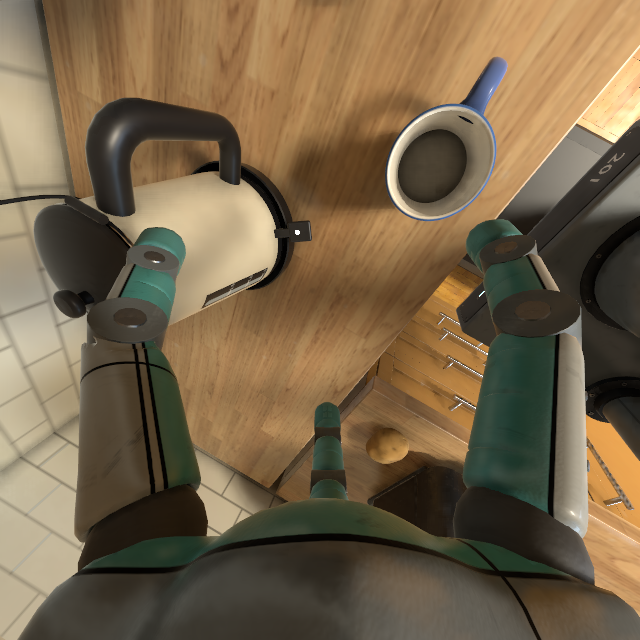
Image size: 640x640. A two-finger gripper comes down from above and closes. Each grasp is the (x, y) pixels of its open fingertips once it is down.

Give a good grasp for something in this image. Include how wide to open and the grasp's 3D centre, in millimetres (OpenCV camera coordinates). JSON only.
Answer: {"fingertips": [[436, 223], [468, 102]], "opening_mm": 90, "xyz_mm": [115, -132, 220]}

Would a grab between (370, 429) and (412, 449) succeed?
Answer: Yes

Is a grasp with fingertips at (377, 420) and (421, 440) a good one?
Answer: No

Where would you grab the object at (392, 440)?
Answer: [[364, 437], [411, 447]]

